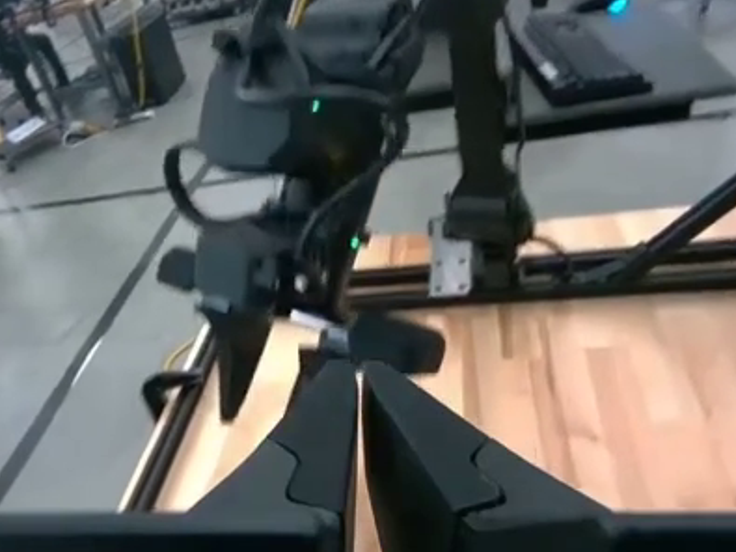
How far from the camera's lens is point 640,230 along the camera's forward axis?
3.367 feet

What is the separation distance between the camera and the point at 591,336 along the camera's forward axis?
0.875 m

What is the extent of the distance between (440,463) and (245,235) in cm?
31.1

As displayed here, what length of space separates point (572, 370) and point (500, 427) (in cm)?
13.8

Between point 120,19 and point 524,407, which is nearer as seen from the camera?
point 524,407

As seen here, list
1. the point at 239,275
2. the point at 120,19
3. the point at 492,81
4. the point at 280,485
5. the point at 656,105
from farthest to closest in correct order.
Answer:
the point at 120,19, the point at 656,105, the point at 492,81, the point at 239,275, the point at 280,485

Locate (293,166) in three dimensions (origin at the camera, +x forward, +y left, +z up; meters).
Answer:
(0.347, 0.044, 0.063)

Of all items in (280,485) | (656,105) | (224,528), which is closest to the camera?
(224,528)

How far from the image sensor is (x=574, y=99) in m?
1.706

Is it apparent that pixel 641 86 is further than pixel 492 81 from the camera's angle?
Yes

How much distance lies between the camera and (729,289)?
913 millimetres

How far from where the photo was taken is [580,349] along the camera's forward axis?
2.813 feet

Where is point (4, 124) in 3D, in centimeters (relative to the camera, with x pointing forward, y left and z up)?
(396.6, 254.6, 106.6)

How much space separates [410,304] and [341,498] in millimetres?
921

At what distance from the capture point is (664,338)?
0.852 m

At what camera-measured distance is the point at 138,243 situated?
2.791 m

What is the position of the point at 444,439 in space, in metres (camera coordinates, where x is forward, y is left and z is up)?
(0.076, -0.009, -0.020)

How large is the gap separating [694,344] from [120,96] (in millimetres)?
4239

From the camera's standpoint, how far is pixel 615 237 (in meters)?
1.019

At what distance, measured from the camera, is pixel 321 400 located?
86 millimetres
